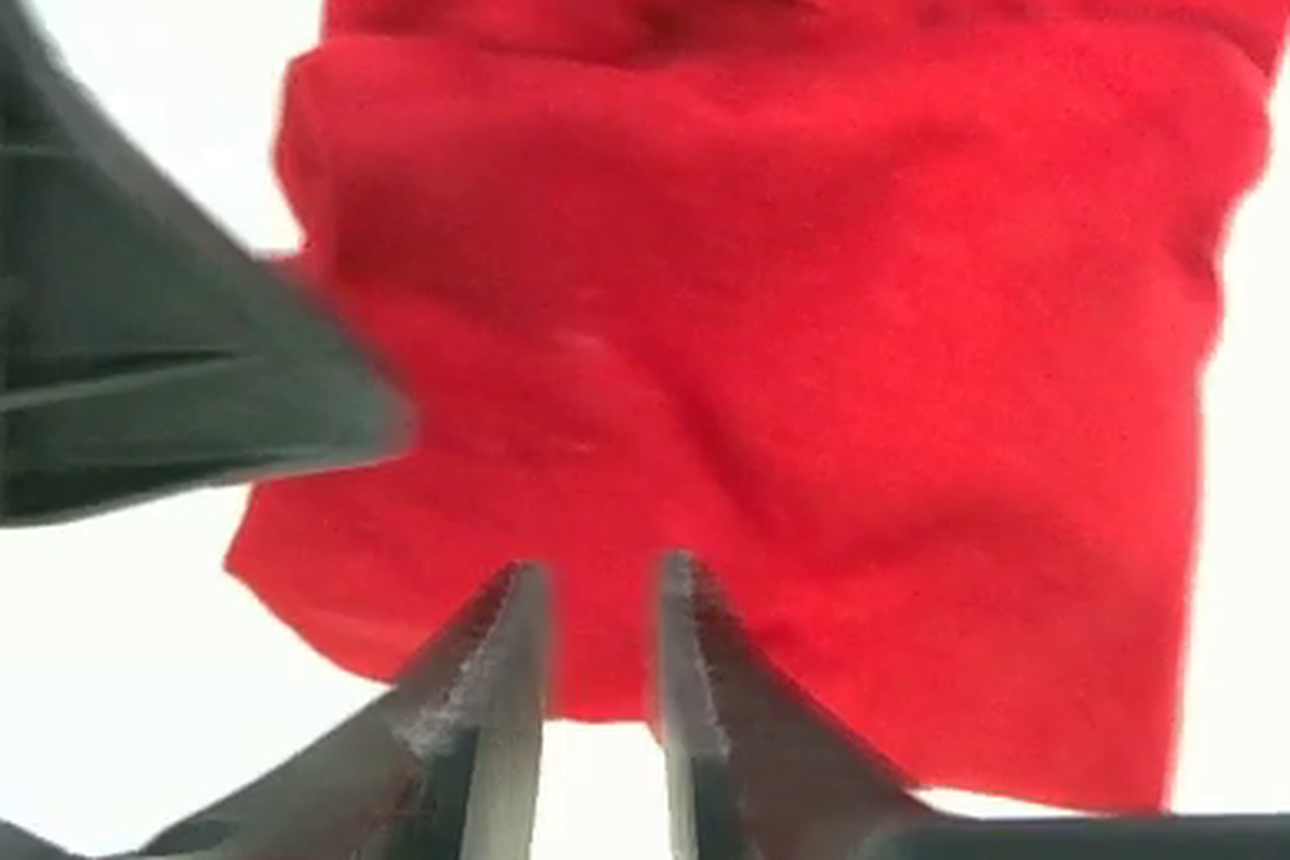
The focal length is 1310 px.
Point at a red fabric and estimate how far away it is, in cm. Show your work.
Position in the image: (778, 107)
Edge pixels: (316, 50), (1228, 211)
Span in pixels = sqrt((1228 - 316)^2 + (211 - 50)^2) = 926 px
Real span: about 20.3 cm
Depth = focal length * real span / span in pixels = 1310 * 20.3 / 926 = 28.7 cm
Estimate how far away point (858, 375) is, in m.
0.27
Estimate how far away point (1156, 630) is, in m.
0.27
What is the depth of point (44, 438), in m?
0.21
